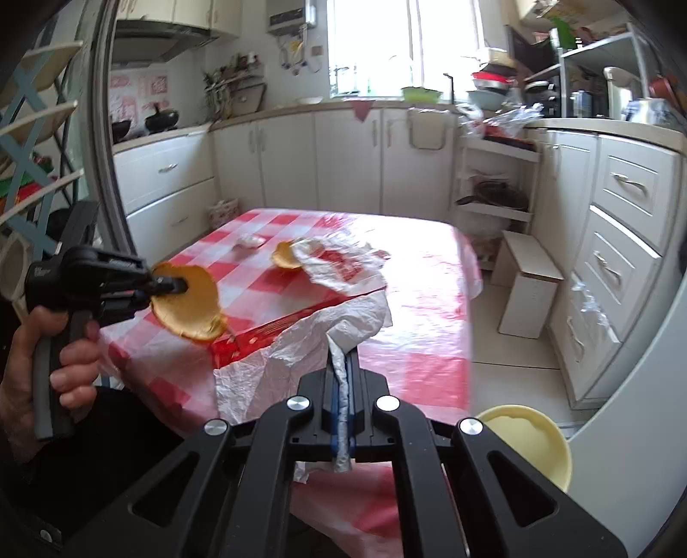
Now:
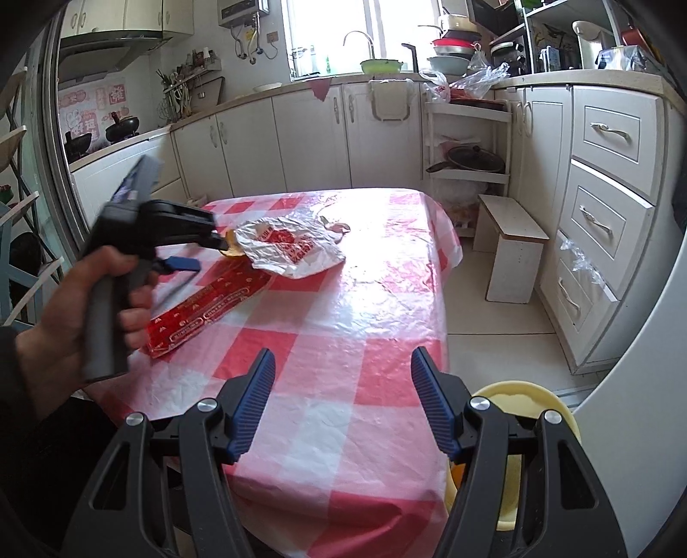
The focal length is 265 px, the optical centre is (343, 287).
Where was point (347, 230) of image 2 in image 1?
[388, 257]
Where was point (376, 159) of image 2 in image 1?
[408, 186]
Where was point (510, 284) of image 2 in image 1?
[523, 319]
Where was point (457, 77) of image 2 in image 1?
[492, 112]
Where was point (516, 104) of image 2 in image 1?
[545, 146]
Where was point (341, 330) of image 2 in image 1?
[388, 343]
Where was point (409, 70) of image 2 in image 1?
[446, 100]
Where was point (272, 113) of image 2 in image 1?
[312, 128]
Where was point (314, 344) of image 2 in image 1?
[366, 353]
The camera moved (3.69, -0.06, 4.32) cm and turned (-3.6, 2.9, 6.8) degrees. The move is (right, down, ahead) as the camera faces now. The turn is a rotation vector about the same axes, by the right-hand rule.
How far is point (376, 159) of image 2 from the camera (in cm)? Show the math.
Same point in image 1: (408, 186)
Lens distortion: too large to triangulate
Depth ≈ 119.3 cm
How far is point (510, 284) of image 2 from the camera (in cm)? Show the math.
Same point in image 1: (523, 319)
Lens distortion: too large to triangulate
Depth ≈ 75.2 cm
